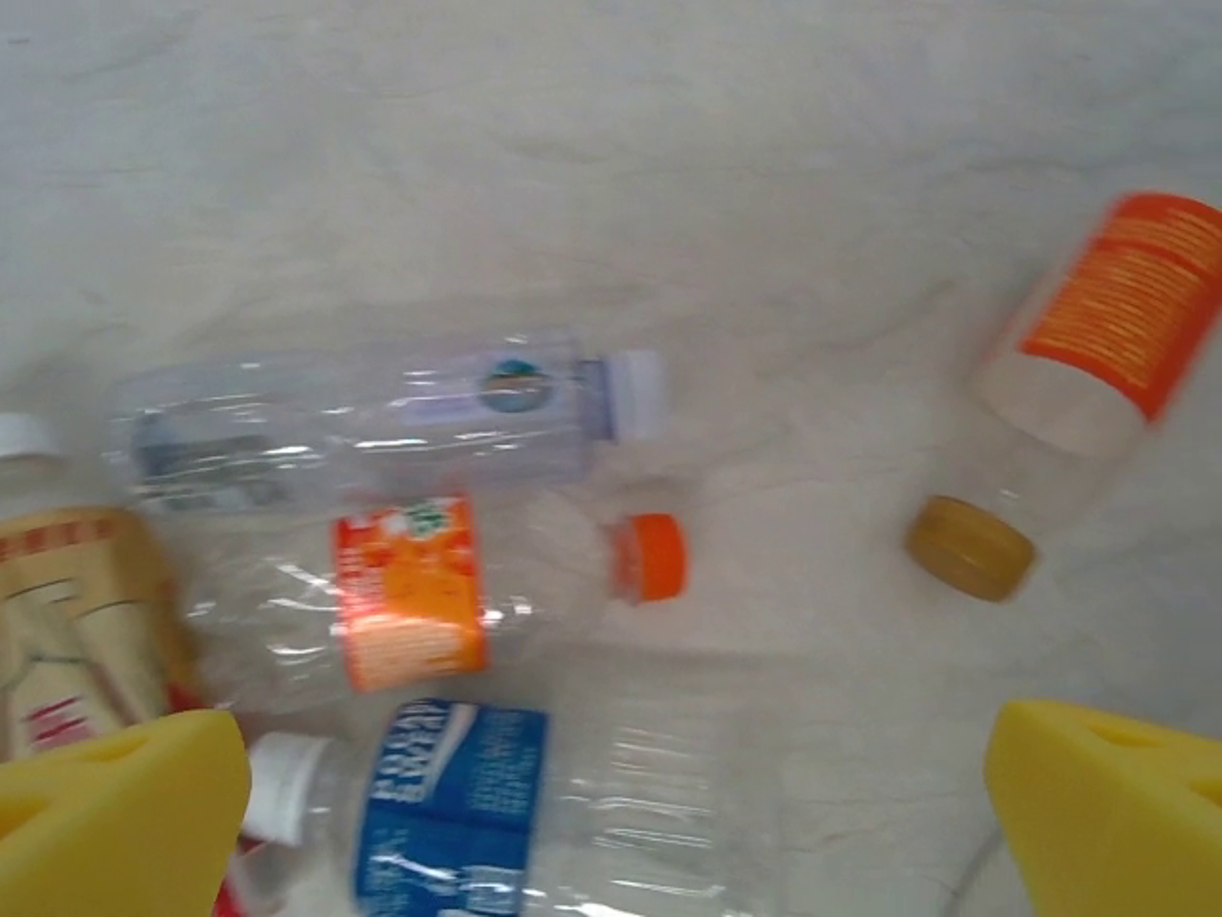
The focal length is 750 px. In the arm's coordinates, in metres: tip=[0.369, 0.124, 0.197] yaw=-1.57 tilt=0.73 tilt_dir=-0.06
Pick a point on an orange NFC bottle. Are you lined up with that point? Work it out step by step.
Orange NFC bottle: pixel (1104, 316)
Spot straight below the gripper: (585, 696)
Error right in the picture: about 0.169 m
Error up in the picture: about 0.118 m
Picture right, in the arm's axes = (cos(yaw), sin(yaw)) = (cos(-1.57), sin(-1.57)) = (0.001, -1.000)
Picture up, in the arm's axes = (-sin(yaw), cos(yaw)) = (1.000, 0.001)
Move = error right * picture right + error up * picture up = 0.169 * (0.001, -1.000) + 0.118 * (1.000, 0.001) = (0.118, -0.169) m
Target = tip + move = (0.369, 0.124) + (0.118, -0.169) = (0.487, -0.045) m
Length of the move = sqrt(0.118^2 + (-0.169)^2) = 0.206 m
Lined up (within 0.02 m)? 0.206 >= 0.02, so no
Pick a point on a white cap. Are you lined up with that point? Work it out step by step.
White cap: pixel (287, 759)
Spot straight below the gripper: (585, 696)
Error right in the picture: about -0.089 m
Error up in the picture: about -0.016 m
Picture right, in the arm's axes = (cos(yaw), sin(yaw)) = (cos(-1.57), sin(-1.57)) = (0.001, -1.000)
Picture up, in the arm's axes = (-sin(yaw), cos(yaw)) = (1.000, 0.001)
Move = error right * picture right + error up * picture up = -0.089 * (0.001, -1.000) + (-0.016) * (1.000, 0.001) = (-0.016, 0.089) m
Target = tip + move = (0.369, 0.124) + (-0.016, 0.089) = (0.353, 0.213) m
Length of the move = sqrt((-0.016)^2 + 0.089^2) = 0.090 m
Lined up (within 0.02 m)? 0.090 >= 0.02, so no
